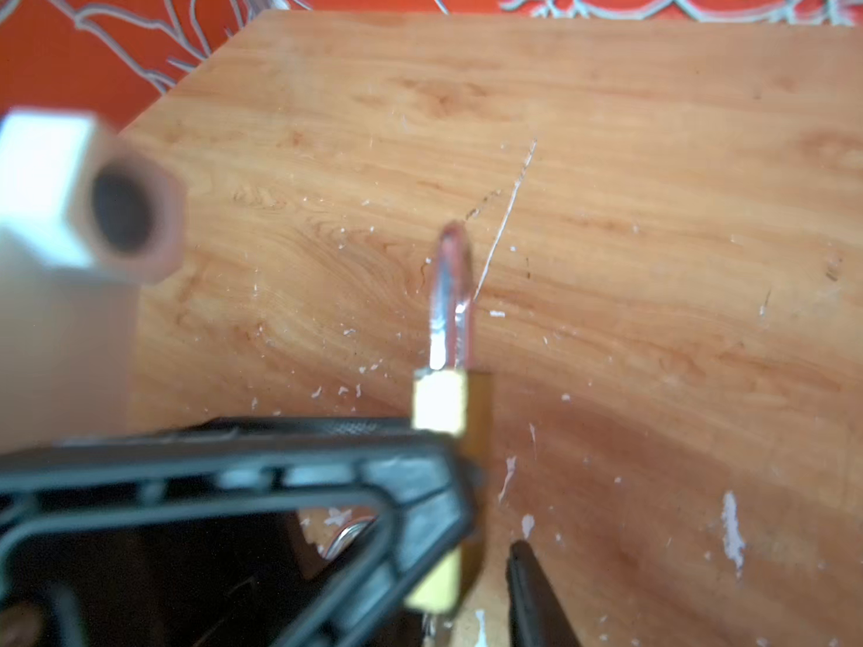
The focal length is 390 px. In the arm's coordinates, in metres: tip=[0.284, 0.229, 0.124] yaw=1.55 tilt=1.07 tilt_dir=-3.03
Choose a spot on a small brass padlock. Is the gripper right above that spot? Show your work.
Small brass padlock: pixel (449, 394)
Going straight down, the gripper lands at: (463, 562)
Offset right in the picture ≈ 0.007 m, after correcting for the viewing angle (in raw pixels, the point is left of the landing spot)
Offset up in the picture ≈ 0.022 m
Picture right, in the arm's axes = (cos(yaw), sin(yaw)) = (cos(1.55), sin(1.55)) = (0.021, 1.000)
Picture up, in the arm's axes = (-sin(yaw), cos(yaw)) = (-1.000, 0.021)
Move = offset right × picture right + offset up × picture up = 0.007 × (0.021, 1.000) + 0.022 × (-1.000, 0.021) = (-0.022, 0.007) m
New position = tip + move = (0.284, 0.229) + (-0.022, 0.007) = (0.262, 0.236) m
Length of the move = √((-0.022)² + 0.007²) = 0.023 m
Lined up (within 0.02 m)? 0.023 ≥ 0.02, so no
